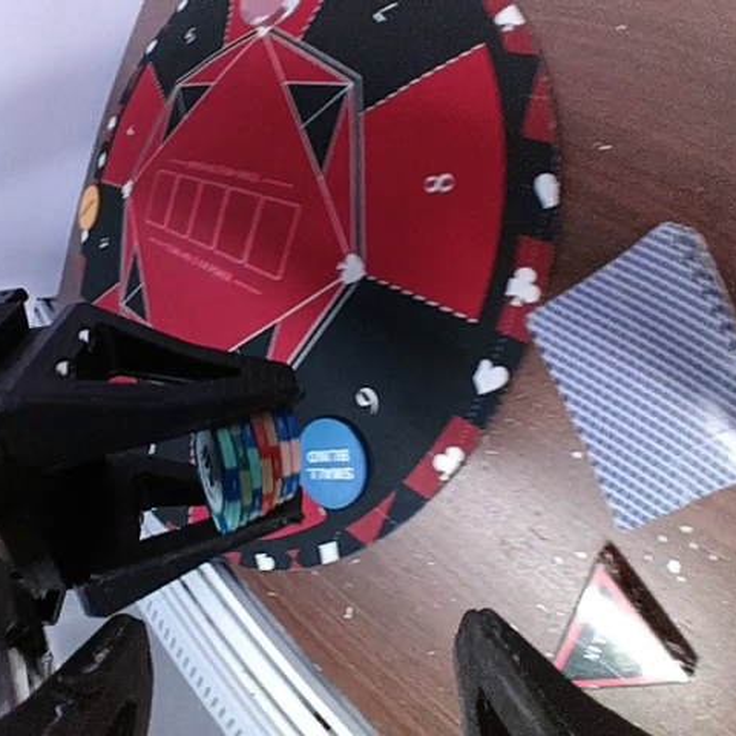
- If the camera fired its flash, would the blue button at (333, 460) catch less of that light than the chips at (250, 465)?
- yes
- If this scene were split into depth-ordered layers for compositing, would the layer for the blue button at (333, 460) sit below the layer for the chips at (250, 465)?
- yes
